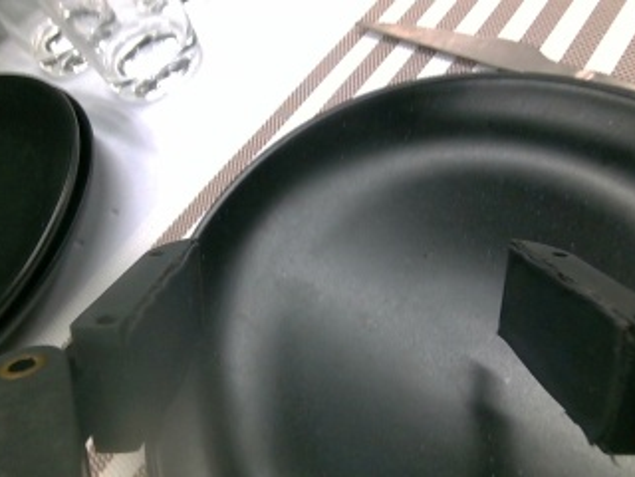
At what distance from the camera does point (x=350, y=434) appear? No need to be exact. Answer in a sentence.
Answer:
The distance from the camera to point (x=350, y=434) is 14 cm.
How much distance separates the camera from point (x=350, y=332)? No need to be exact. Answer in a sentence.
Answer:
Relative to the camera, point (x=350, y=332) sits at a depth of 15 cm.
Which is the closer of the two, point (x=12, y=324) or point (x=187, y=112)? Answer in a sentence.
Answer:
Of point (x=12, y=324) and point (x=187, y=112), the shallower in depth is point (x=12, y=324).
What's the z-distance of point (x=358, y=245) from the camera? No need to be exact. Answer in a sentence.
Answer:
The camera sees point (x=358, y=245) at a depth of 17 cm.
